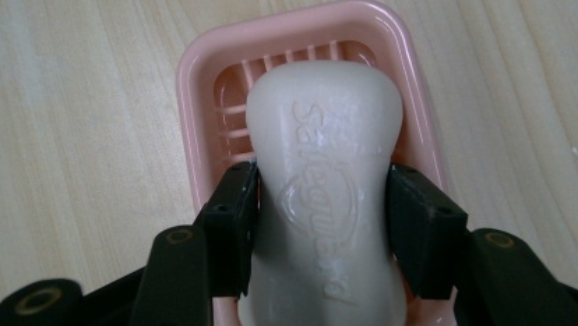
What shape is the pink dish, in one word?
Rectangular
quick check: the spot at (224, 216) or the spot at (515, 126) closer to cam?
the spot at (224, 216)
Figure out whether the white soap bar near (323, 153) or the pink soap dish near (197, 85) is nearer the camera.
the white soap bar
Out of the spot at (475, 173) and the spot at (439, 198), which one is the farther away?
the spot at (475, 173)
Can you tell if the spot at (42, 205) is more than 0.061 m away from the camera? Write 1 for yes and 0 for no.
1
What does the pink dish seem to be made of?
Glossy plastic
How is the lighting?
Somewhat dim, with soft reflections
